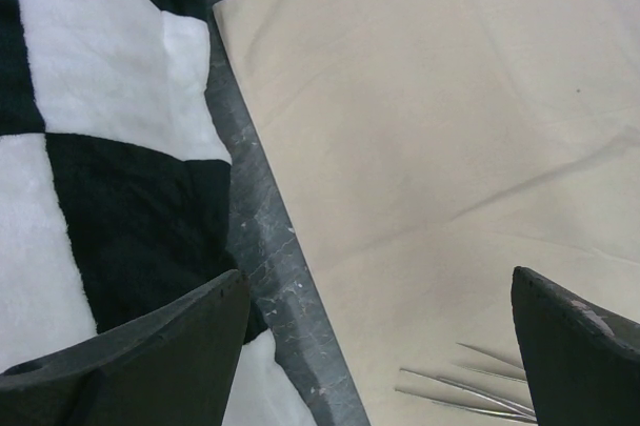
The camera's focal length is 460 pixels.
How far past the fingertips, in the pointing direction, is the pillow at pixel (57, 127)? Projected onto the approach axis, the distance from the fingertips to the pillow at pixel (57, 127) comes to 0.126 m.
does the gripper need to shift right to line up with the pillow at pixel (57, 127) No
